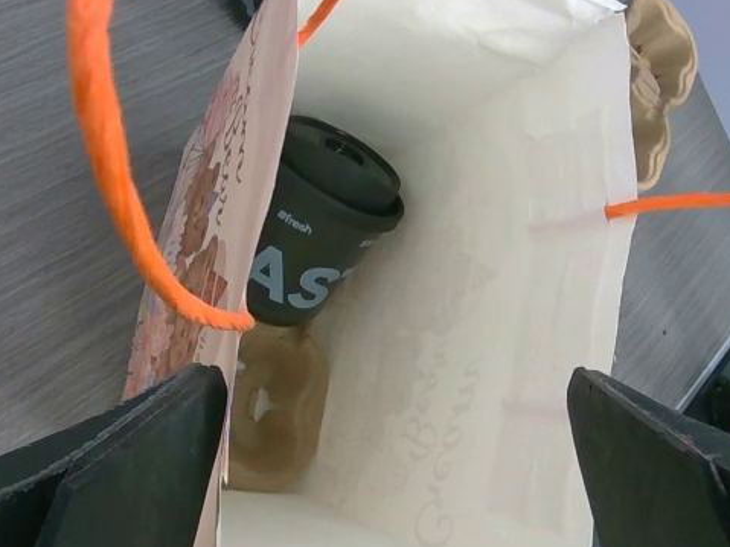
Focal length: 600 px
Input: the spot at pixel x=648, y=6 vs the spot at pixel x=6, y=151, which is further away
Use a full sentence.
Output: Between the spot at pixel x=648, y=6 and the spot at pixel x=6, y=151, the object deeper in the scene is the spot at pixel x=648, y=6.
Input: What depth does the camera see the spot at pixel x=704, y=436 at? Use a full sentence.
Output: As far as I can tell, the spot at pixel x=704, y=436 is 91 mm from the camera.
Input: what depth is the spot at pixel x=80, y=268 at
Use a full sentence.
Output: The distance between the lens and the spot at pixel x=80, y=268 is 370 mm.
Input: In three-dimensional space, how far apart are the spot at pixel x=6, y=151 and the spot at pixel x=648, y=6? Use a full sentence.
Output: The vector from the spot at pixel x=6, y=151 to the spot at pixel x=648, y=6 has a length of 565 mm.
